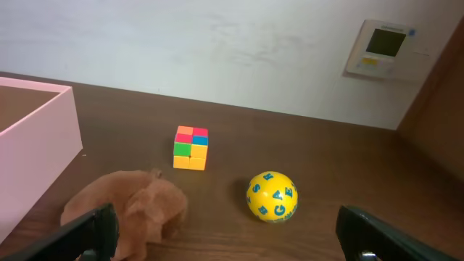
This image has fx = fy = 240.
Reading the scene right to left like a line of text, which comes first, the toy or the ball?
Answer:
The ball
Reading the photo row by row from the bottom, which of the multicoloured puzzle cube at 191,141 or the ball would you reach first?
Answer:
The ball
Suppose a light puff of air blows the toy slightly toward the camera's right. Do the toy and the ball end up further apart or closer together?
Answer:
Closer together
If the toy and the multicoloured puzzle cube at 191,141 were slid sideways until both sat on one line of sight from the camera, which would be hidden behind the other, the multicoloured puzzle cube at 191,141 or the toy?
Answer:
The multicoloured puzzle cube
